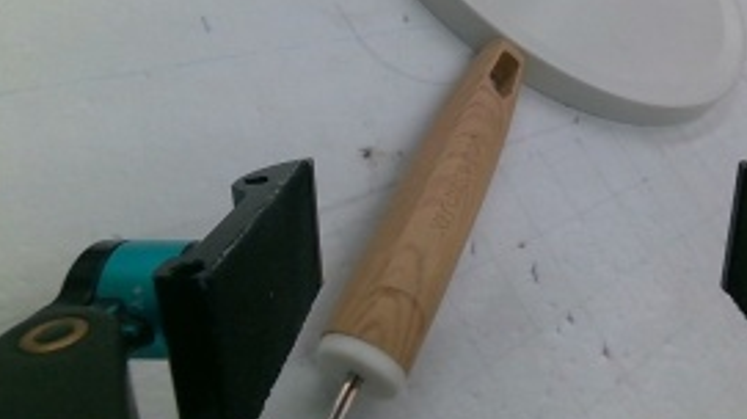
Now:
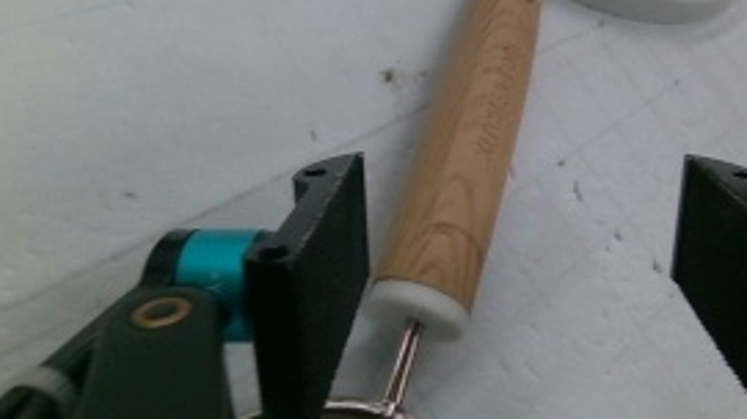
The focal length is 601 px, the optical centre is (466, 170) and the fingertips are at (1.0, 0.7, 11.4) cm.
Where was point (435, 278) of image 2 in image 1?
[376, 336]
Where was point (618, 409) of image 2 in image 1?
out of view
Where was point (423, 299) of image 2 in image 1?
[363, 354]
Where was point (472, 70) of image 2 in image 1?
[439, 153]
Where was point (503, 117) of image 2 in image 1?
[462, 197]
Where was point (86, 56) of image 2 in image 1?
[102, 115]
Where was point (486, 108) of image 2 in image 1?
[446, 188]
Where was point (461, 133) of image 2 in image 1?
[420, 208]
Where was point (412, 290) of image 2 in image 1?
[354, 345]
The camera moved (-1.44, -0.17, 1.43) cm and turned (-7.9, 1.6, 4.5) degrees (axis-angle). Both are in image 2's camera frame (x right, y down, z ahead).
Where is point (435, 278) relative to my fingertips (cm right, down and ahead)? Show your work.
In image 1: (376, 336)
Lens distortion: small
Without the rotation = (376, 336) rotated by (7.9, -1.6, -4.5) degrees = (371, 257)
Disparity in x = 371 - 435 = -64 px
Pixels from centre = 371 - 466 = -95 px
Depth = (focal length · move right - pixels from centre · move ahead) / disparity = (601 · (-1.44) - (-95) · 1.43) / (-64) = (-865.44 - (-135.85)) / (-64) = -729.59 / (-64) = 11.4 cm
Right of the camera = (x - centre x) · depth / focal length = (435 - 466) · 11.4 / 601 = -0.6 cm
Down from the camera = (y - centre y) · depth / focal length = (278 - 170) · 11.4 / 601 = 2.0 cm
Offset = (right, down, depth) - fingertips = (-0.6, 2.0, 11.4) - (1.0, 0.7, 11.4) = (-1.6, 1.3, 0.0) cm
Between the fingers? maybe
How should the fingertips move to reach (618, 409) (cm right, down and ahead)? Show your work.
In image 1: out of view, so can't triangulate
Estimated depth ≈ 14.3 cm
Right of the camera = (x - centre x) · depth / focal length = (618 - 466) · 14.3 / 601 = 3.6 cm
Down from the camera = (y - centre y) · depth / focal length = (409 - 170) · 14.3 / 601 = 5.7 cm
Offset = (right, down, depth) - fingertips = (3.6, 5.7, 14.3) - (1.0, 0.7, 11.4) = (2.6, 5.0, 2.9) cm
Between the fingers? no
